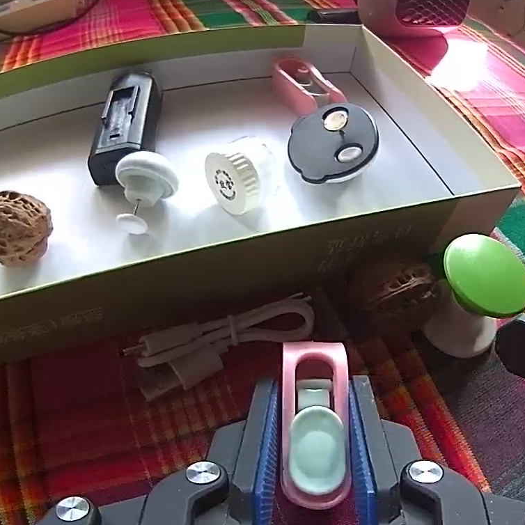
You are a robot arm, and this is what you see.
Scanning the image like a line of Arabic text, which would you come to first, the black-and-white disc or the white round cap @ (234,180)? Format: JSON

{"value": "the black-and-white disc"}

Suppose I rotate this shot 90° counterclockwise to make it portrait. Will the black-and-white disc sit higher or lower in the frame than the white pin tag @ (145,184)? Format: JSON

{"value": "higher"}

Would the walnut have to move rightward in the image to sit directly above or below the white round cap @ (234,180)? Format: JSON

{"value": "yes"}

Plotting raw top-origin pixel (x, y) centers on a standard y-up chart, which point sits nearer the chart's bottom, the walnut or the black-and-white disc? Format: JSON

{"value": "the black-and-white disc"}

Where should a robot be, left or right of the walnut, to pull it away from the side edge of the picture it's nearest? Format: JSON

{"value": "right"}

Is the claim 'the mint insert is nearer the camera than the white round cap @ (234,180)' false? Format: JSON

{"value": "no"}

